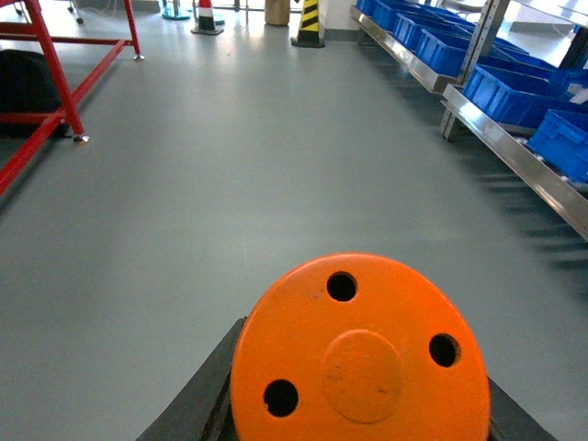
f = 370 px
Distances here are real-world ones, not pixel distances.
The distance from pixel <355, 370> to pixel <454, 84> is 233.2 centimeters.
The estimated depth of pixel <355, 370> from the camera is 6.3 centimeters.
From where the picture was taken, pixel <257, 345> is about 6.6 centimeters away.
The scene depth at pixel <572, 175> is 144.2 centimeters.
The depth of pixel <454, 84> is 205.9 centimeters.
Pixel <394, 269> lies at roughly 6.9 centimeters from the camera.
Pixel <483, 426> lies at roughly 6.3 centimeters from the camera.
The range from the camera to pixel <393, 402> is 6.2 centimeters.
